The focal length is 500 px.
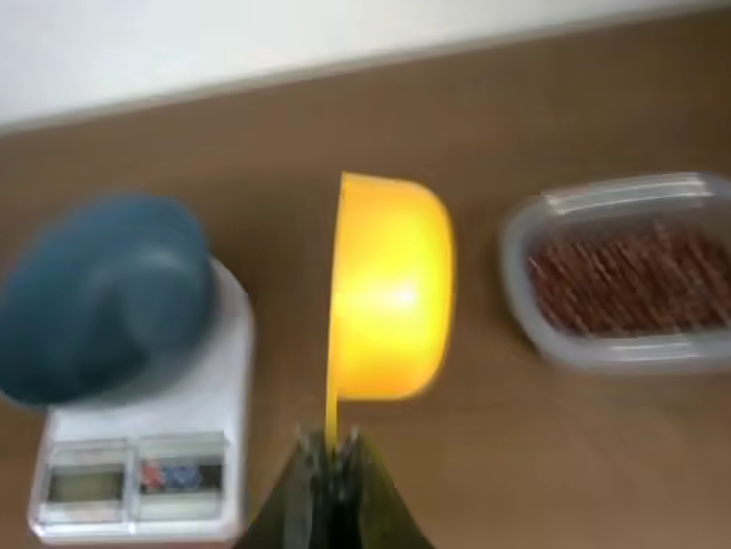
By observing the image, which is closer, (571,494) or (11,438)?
(571,494)

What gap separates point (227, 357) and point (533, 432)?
22.4cm

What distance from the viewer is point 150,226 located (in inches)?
15.09

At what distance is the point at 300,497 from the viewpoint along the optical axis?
0.217 feet

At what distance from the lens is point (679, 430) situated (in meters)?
0.32

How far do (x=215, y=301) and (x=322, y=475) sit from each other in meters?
0.28

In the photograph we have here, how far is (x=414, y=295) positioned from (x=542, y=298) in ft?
0.86

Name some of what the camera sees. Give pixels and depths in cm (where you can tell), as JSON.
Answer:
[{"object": "clear tub", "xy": [651, 354]}, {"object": "yellow scoop", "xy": [389, 290], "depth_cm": 9.9}]

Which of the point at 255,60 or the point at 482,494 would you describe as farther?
the point at 255,60

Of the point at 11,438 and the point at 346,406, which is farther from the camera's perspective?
the point at 11,438

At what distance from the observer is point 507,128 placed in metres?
0.48

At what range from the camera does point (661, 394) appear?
337 millimetres

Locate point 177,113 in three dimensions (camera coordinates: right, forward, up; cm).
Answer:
(-22.5, 57.8, 19.2)

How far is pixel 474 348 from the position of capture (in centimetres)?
37.3

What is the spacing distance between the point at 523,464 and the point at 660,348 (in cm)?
11.3

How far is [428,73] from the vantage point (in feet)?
1.79

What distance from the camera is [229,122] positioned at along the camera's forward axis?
0.56m

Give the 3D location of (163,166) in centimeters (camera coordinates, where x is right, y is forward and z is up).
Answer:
(-22.3, 53.3, 11.8)
